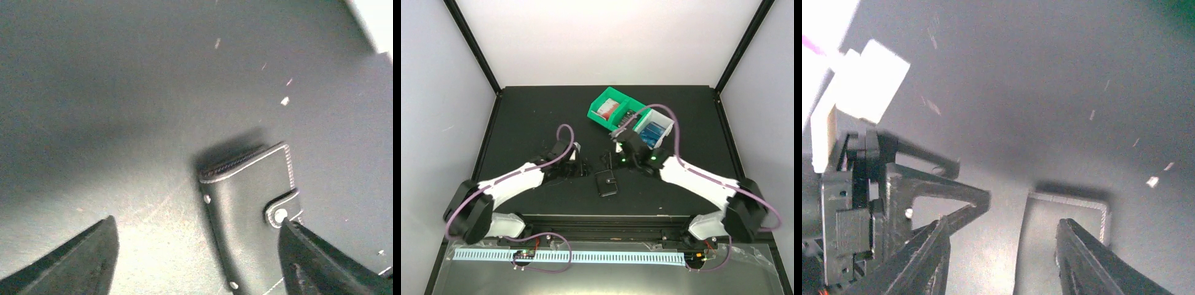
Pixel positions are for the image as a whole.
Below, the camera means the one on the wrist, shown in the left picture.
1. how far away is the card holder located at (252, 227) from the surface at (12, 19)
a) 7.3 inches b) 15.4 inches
a
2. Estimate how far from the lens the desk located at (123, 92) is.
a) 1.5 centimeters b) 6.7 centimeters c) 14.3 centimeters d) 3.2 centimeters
c
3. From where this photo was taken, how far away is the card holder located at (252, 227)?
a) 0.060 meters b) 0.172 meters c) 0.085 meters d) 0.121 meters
b
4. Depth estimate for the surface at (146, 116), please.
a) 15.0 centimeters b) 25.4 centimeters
a
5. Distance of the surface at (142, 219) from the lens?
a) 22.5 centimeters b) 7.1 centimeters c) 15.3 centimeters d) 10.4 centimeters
c
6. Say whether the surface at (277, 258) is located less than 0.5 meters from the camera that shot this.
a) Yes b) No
a
